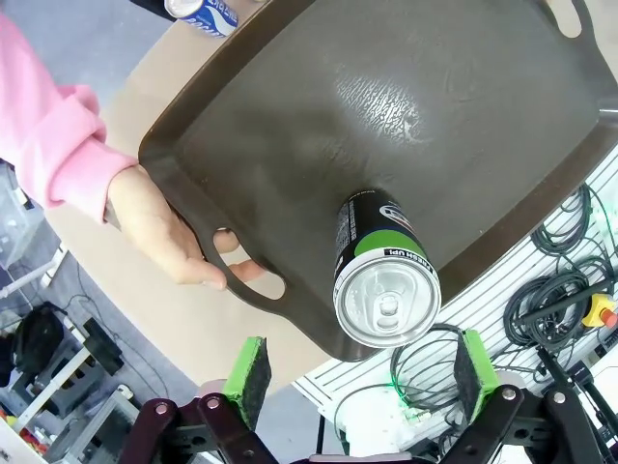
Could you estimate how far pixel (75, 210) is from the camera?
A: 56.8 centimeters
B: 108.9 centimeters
A

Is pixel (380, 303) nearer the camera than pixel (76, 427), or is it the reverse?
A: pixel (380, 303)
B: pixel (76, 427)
A

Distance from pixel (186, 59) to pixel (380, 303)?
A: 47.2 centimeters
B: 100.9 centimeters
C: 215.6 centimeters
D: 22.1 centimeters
A

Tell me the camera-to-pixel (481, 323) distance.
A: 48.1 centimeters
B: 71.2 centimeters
B

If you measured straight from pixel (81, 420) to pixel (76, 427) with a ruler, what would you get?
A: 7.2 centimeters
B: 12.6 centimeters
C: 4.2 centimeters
A

